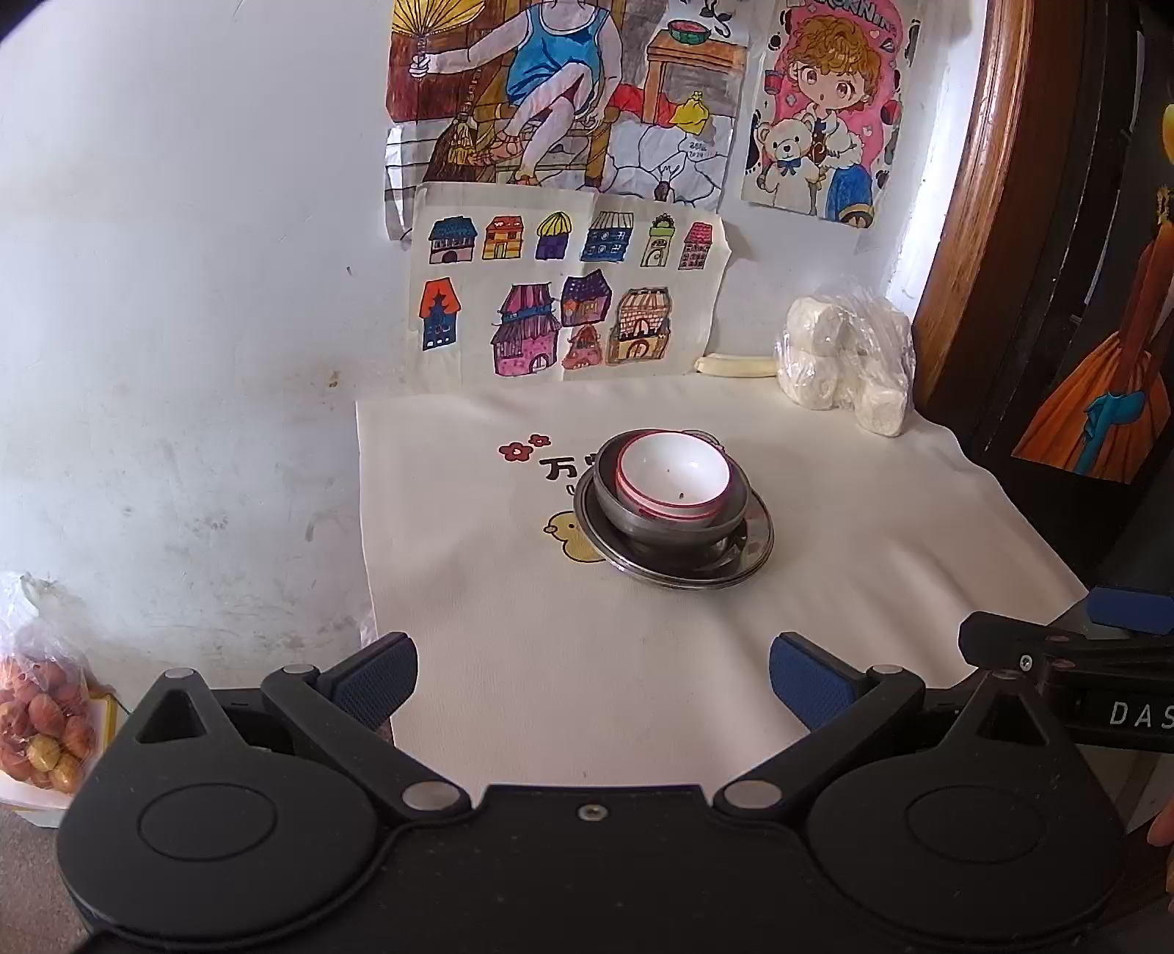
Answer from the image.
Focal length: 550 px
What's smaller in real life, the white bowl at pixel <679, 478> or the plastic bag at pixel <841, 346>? The white bowl.
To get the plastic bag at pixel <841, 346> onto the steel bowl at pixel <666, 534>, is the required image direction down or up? Down.
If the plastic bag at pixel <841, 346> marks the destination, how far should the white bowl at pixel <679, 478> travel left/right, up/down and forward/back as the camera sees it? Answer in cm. 24.6 centimetres right; 17.9 centimetres up; 20.3 centimetres forward.
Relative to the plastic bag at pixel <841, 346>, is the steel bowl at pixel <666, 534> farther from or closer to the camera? Closer.
